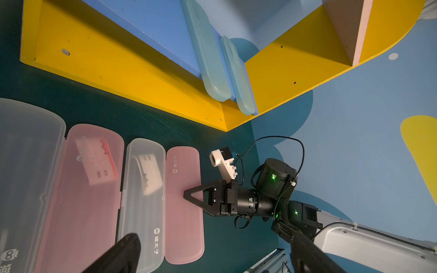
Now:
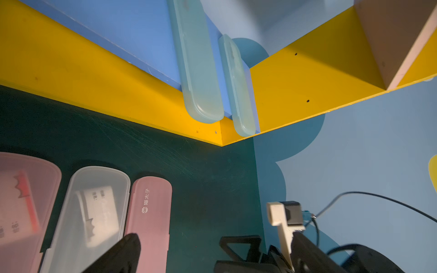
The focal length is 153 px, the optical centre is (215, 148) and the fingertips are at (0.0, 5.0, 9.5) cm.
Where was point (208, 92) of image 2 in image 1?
[220, 76]
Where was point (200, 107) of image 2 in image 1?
[216, 87]
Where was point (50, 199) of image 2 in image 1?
[120, 158]
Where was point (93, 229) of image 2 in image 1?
[147, 181]
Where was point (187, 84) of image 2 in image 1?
[206, 71]
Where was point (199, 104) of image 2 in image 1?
[215, 85]
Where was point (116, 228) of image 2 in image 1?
[161, 183]
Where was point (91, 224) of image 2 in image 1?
[145, 177]
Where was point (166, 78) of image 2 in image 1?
[191, 68]
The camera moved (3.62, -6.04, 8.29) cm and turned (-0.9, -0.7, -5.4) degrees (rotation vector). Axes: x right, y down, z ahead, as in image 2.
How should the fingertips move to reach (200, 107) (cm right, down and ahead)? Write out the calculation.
In image 1: (216, 87)
Lens distortion: small
Without the rotation = (216, 87) rotated by (0.9, 0.7, 5.4) degrees = (224, 85)
Shift in x = 224 - 200 = 24 px
Pixels from centre = 224 - 215 = 9 px
Depth = (focal length · move right - pixels from centre · move ahead) / shift = (153 · 3.62 - 9 · 8.29) / 24 = (553.86 - 74.61) / 24 = 479.25 / 24 = 20.0 cm
Right of the camera ≈ -2.0 cm
Down from the camera ≈ -4.9 cm
From the fingertips = (right, down, depth) - fingertips = (-2.0, -4.9, 20.0) - (0.0, 5.0, 9.5) = (-2.0, -9.9, 10.5) cm
Is that point where the fingertips would close? no
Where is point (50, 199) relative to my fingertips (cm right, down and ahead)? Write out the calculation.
In image 1: (120, 158)
Lens distortion: small
Without the rotation = (120, 158) rotated by (0.9, 0.7, 5.4) degrees = (122, 147)
Shift in x = 122 - 50 = 72 px
Pixels from centre = 122 - 215 = -93 px
Depth = (focal length · move right - pixels from centre · move ahead) / shift = (153 · 3.62 - (-93) · 8.29) / 72 = (553.86 - (-770.97)) / 72 = 1324.83 / 72 = 18.4 cm
Right of the camera ≈ -20.0 cm
Down from the camera ≈ 5.7 cm
From the fingertips = (right, down, depth) - fingertips = (-20.0, 5.7, 18.4) - (0.0, 5.0, 9.5) = (-20.0, 0.7, 8.9) cm
Is that point where the fingertips would close? no
